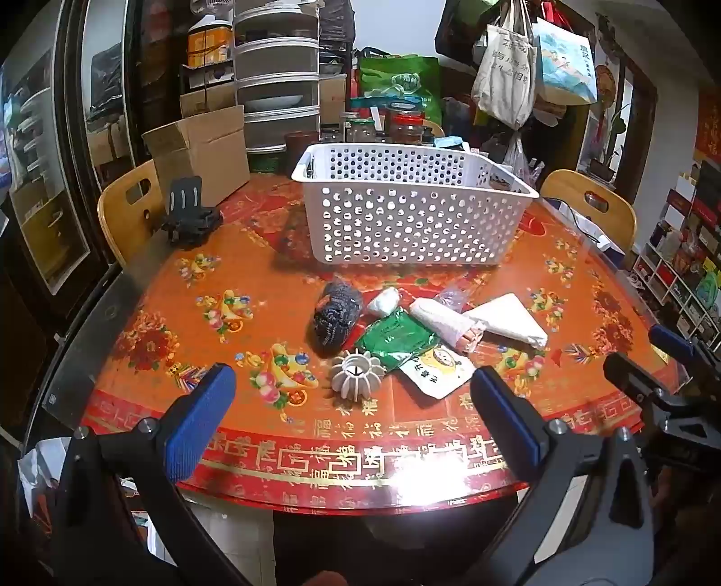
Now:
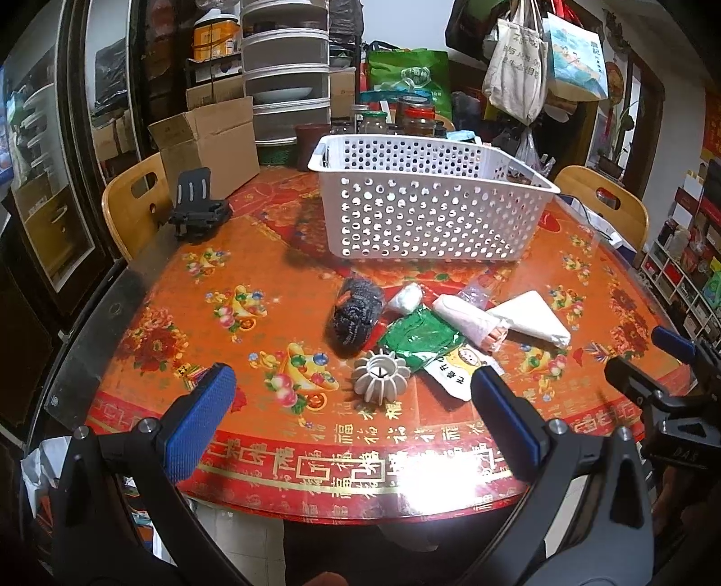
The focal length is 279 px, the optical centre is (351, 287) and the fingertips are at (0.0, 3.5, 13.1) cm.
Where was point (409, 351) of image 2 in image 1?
[385, 351]
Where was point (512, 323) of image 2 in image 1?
[488, 325]
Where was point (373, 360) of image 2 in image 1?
[349, 359]
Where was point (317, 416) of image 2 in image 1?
[297, 412]
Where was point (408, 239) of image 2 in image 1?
[389, 244]
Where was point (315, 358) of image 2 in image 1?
[297, 358]
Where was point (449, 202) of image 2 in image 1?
[426, 209]
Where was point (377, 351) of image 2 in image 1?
[353, 350]
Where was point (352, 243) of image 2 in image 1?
[334, 249]
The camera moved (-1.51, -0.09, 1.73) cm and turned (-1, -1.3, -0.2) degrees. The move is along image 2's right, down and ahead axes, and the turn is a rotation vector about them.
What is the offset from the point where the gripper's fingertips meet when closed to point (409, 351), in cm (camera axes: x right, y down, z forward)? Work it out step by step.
Match in image 1: (385, 351)
Lens distortion: small
Corrected for the turn = (385, 351) rotated by (1, 1.3, 0.2) degrees = (391, 346)
Shift in x = 391 - 409 = -18 px
Pixels from centre = 391 - 351 = 40 px
Depth = (focal length × move right - pixels from centre × move ahead) / shift = (279 × (-1.51) - 40 × 1.73) / (-18) = (-421.29 - 69.2) / (-18) = -490.49 / (-18) = 27.2 cm
Right of the camera ≈ 5.8 cm
Down from the camera ≈ 6.5 cm
Offset = (right, down, depth) - fingertips = (5.8, 6.5, 27.2) - (0.0, 3.5, 13.1) = (5.8, 3.0, 14.1) cm
Is that point where the fingertips would close? no
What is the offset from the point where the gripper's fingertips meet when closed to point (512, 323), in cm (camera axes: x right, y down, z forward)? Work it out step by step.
Match in image 1: (488, 325)
Lens distortion: too large to triangulate
Estimated depth ≈ 27.7 cm
Right of the camera ≈ 18.3 cm
Down from the camera ≈ 4.2 cm
Offset = (right, down, depth) - fingertips = (18.3, 4.2, 27.7) - (0.0, 3.5, 13.1) = (18.3, 0.7, 14.6) cm
Is that point where the fingertips would close? no
